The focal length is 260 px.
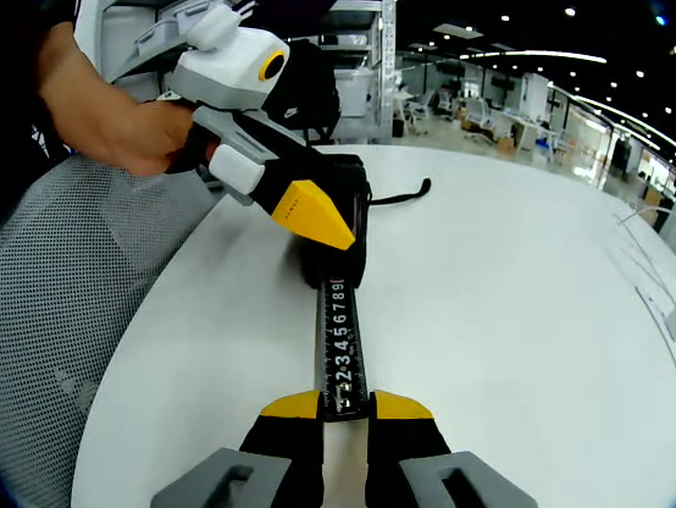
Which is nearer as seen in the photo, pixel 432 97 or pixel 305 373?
pixel 305 373

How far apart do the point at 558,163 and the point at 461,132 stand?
195.6 centimetres

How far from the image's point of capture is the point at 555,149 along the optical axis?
123.74 inches

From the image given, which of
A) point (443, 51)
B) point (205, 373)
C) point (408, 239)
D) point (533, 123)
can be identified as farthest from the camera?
point (443, 51)

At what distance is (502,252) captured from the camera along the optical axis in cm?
22.4

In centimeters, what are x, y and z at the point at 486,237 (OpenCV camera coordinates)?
(15.8, -1.9, 24.4)

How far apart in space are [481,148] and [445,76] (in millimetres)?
2356

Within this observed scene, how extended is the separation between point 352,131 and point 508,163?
66.2 cm

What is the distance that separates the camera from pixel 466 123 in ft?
12.767

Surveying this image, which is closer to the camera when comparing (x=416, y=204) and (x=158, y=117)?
(x=158, y=117)

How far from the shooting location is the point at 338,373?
0.391 ft

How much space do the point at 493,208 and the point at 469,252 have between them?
127 mm

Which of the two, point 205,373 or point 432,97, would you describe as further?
point 432,97

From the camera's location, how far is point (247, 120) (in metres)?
0.161

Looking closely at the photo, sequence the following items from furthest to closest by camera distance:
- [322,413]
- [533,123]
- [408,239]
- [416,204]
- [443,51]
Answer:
[443,51] → [533,123] → [416,204] → [408,239] → [322,413]

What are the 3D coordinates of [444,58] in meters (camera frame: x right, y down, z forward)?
(2.212, -4.220, 4.000)

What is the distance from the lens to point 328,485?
86mm

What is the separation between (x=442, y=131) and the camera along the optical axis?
3866 mm

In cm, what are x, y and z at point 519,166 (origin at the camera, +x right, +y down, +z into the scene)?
(43.4, -21.6, 48.8)

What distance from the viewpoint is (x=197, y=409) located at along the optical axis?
4.49 inches

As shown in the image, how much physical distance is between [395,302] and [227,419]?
13.6 centimetres

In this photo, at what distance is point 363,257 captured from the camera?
0.173 meters

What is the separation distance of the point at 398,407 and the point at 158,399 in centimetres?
14.4
